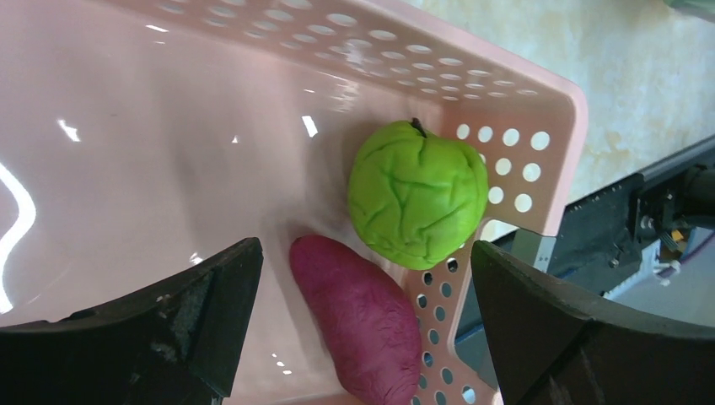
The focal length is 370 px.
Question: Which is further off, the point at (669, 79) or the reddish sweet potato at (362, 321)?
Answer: the point at (669, 79)

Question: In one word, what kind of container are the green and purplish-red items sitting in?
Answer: Basket

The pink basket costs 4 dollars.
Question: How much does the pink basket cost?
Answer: 4 dollars

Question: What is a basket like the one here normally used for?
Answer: It is normally used for holding and storing things.

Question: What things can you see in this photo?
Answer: A pink basket with holes, a round green item, a long purplish-red item and two dark gripper fingers are in view.

